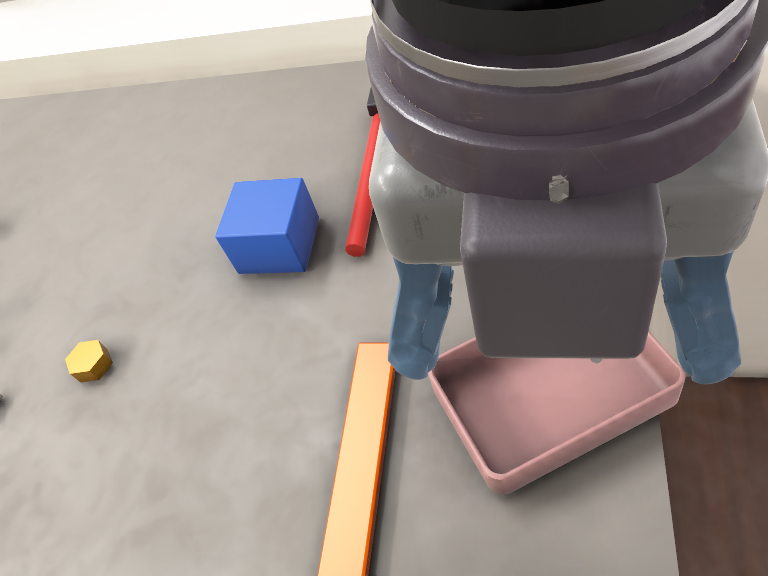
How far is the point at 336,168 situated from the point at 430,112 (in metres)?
0.491

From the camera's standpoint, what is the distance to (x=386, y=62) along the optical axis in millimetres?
112

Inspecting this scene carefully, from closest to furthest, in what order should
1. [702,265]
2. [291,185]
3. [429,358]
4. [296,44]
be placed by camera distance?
[702,265] → [429,358] → [291,185] → [296,44]

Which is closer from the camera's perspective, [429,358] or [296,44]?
[429,358]

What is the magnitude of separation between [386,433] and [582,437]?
123 millimetres

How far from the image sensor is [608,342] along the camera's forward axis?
0.394 feet

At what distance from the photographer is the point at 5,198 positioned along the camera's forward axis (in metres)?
0.668

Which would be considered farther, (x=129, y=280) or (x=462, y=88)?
(x=129, y=280)

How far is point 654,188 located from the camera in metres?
0.104

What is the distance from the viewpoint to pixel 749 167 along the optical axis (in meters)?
0.112

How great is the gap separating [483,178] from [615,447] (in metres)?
0.326

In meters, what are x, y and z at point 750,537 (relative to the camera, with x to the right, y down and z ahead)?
(0.574, 0.391, 1.023)

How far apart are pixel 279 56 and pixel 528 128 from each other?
71.0cm

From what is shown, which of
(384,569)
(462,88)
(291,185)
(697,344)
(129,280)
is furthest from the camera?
(129,280)

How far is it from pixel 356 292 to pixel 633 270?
402mm

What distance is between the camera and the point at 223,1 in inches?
30.74

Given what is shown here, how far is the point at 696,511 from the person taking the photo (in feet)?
3.483

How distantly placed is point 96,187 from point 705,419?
1039 mm

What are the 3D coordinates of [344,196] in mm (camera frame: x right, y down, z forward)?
(-34, -79, 565)

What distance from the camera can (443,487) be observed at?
1.297 feet

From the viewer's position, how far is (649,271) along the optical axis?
10.2cm

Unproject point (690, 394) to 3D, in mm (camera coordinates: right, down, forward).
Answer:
(553, 192, 1179)

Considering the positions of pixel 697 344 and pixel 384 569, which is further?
pixel 384 569
